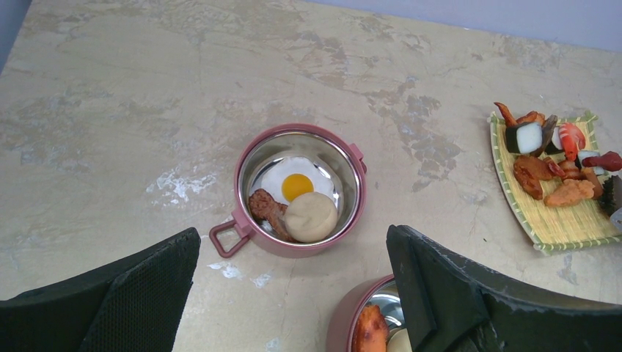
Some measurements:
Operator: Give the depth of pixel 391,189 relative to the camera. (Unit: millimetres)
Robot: 434mm
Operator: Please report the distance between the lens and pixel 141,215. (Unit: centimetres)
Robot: 35.5cm
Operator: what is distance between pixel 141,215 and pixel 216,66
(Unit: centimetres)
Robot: 23.0cm
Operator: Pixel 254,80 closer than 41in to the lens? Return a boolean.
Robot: true
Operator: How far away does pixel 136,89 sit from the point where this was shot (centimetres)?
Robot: 41.3cm
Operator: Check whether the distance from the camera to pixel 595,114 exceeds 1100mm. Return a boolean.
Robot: false
